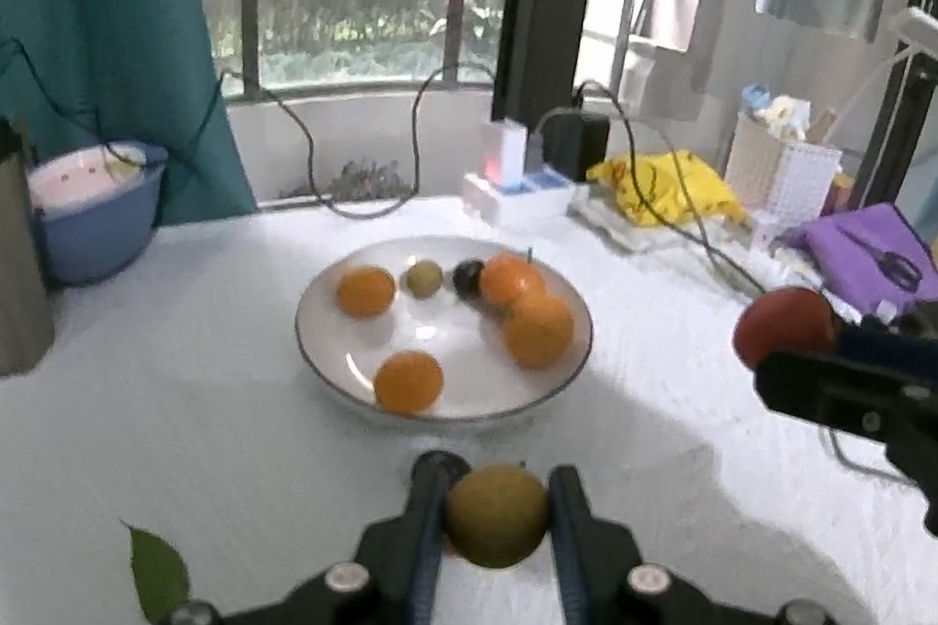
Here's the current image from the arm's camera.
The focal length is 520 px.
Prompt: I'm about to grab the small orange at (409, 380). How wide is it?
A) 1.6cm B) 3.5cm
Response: B

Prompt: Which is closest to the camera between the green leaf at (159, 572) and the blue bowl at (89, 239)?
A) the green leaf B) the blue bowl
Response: A

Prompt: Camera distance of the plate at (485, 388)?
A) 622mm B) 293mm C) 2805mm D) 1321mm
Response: B

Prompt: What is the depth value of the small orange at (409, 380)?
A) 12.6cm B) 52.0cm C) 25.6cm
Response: C

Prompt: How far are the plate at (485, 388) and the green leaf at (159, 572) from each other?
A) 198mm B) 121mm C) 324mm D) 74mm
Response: A

